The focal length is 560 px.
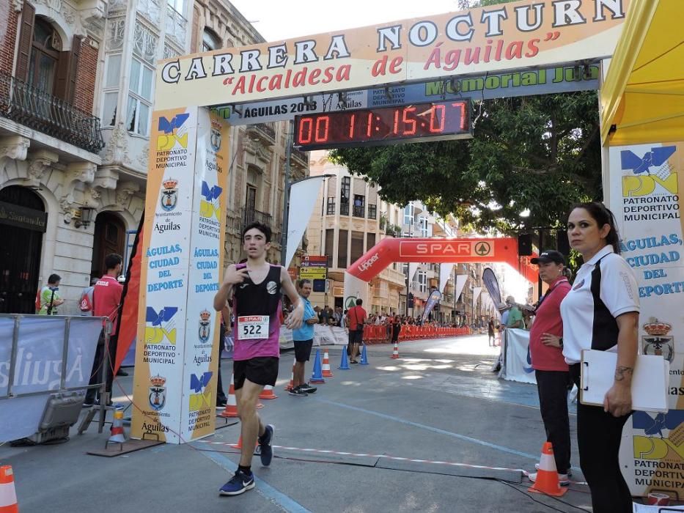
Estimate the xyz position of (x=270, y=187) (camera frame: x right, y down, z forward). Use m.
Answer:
(-3.73, -3.59, 29.22)

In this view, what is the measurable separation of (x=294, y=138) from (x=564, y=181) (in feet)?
33.5

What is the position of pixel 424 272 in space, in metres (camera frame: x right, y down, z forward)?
(9.35, 1.80, 63.50)

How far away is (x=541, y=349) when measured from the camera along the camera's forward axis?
4.88 meters

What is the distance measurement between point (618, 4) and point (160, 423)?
19.7 feet

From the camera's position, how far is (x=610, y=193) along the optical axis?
4711 mm

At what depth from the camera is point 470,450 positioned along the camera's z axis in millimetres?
5836

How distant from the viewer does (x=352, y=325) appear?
16.4 m

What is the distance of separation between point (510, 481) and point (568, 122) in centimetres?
1093

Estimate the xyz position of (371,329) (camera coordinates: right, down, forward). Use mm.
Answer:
(1590, 3955, 30219)

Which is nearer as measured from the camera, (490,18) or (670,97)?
(670,97)

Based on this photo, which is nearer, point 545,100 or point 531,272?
point 545,100

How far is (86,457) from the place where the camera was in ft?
17.1

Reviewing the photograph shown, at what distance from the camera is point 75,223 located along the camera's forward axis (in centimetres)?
1562

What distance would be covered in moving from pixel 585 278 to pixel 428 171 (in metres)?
12.0

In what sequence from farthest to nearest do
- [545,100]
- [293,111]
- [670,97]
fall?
[545,100] > [293,111] > [670,97]

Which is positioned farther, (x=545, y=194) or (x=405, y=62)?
(x=545, y=194)

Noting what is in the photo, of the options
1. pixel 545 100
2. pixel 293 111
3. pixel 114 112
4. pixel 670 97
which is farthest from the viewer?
pixel 114 112

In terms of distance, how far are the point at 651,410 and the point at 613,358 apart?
0.96 ft

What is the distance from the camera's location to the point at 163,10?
17.8 meters

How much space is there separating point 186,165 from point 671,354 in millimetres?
4965

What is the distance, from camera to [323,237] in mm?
44250

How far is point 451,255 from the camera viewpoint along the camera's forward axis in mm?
20594
